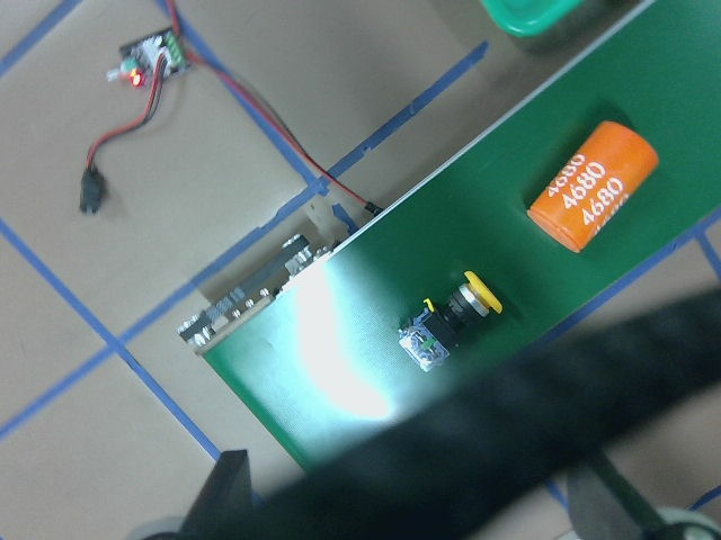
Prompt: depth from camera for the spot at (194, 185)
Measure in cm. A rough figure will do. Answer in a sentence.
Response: The spot at (194, 185) sits 45 cm from the camera.

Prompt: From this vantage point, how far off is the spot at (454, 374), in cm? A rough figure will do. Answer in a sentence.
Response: From the viewpoint of this photo, the spot at (454, 374) is 41 cm away.

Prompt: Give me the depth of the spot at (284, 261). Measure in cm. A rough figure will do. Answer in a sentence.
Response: The z-distance from the camera to the spot at (284, 261) is 42 cm.

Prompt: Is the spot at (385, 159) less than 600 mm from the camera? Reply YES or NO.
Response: YES.

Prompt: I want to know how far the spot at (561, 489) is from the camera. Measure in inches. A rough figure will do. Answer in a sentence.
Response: The spot at (561, 489) is at a depth of 20 in.

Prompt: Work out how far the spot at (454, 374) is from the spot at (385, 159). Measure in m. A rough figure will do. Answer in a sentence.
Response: The straight-line distance between the spot at (454, 374) and the spot at (385, 159) is 0.19 m.

